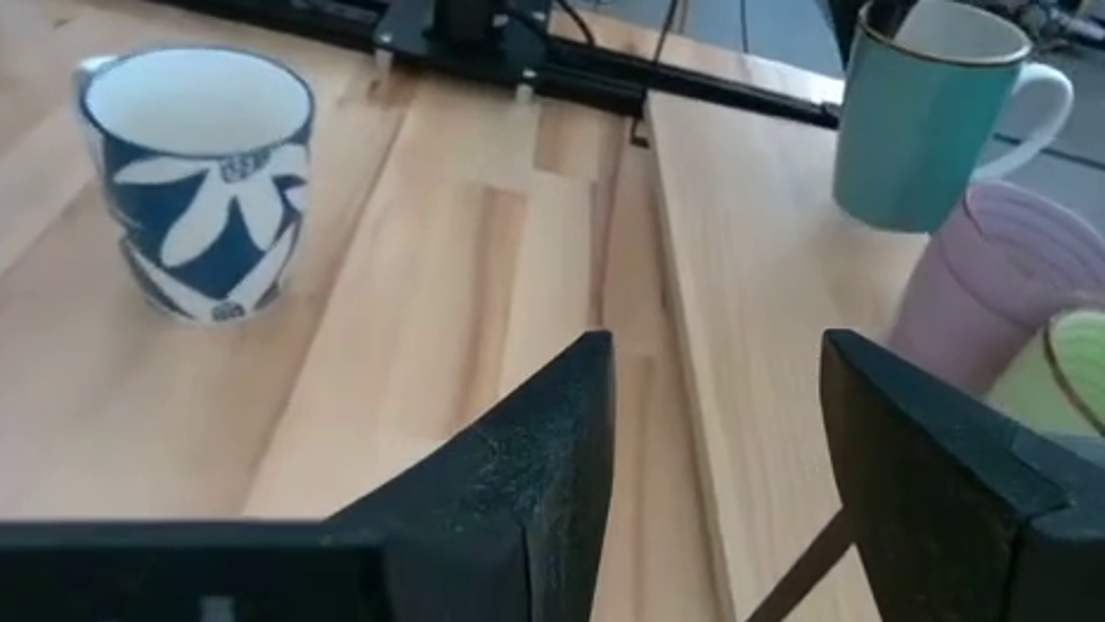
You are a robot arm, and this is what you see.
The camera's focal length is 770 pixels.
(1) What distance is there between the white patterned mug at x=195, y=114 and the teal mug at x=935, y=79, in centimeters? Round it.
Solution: around 36 cm
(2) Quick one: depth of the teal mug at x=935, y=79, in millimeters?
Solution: around 392 mm
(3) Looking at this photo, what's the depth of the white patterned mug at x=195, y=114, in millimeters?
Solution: around 346 mm
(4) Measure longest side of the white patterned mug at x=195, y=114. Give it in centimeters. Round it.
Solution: around 12 cm
